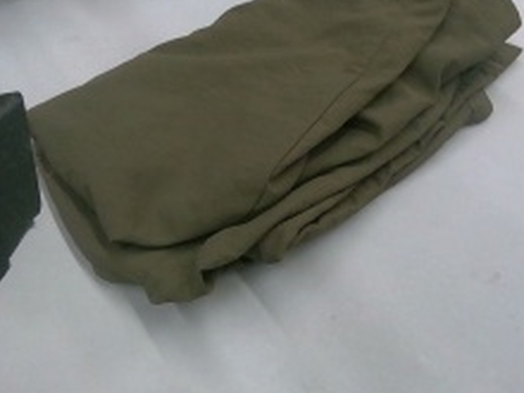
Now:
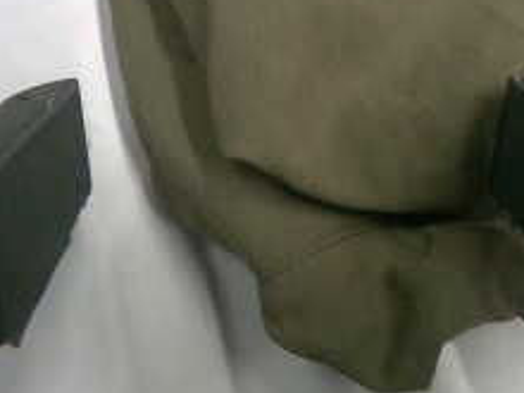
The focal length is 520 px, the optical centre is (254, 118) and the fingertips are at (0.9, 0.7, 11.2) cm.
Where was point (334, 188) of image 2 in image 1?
[159, 234]
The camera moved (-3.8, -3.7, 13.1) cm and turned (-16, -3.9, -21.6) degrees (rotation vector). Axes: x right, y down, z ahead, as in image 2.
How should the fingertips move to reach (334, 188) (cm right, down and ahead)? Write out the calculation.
Same point in image 1: (159, 234)
Lens distortion: small
With the camera's turn undone = (159, 234) rotated by (16, 3.9, 21.6) degrees = (187, 54)
Disparity in x = 187 - 334 = -147 px
Pixels from centre = 187 - 254 = -67 px
Depth = (focal length * move right - pixels from centre * move ahead) / disparity = (520 * (-3.8) - (-67) * 13.1) / (-147) = (-1976 - (-877.7)) / (-147) = -1098.3 / (-147) = 7.5 cm
Right of the camera = (x - centre x) * depth / focal length = (334 - 254) * 7.5 / 520 = 1.2 cm
Down from the camera = (y - centre y) * depth / focal length = (188 - 118) * 7.5 / 520 = 1.0 cm
From the fingertips = (right, down, depth) - fingertips = (1.2, 1.0, 7.5) - (0.9, 0.7, 11.2) = (0.3, 0.3, -3.7) cm
If I closed now, would that point be between the fingertips? maybe
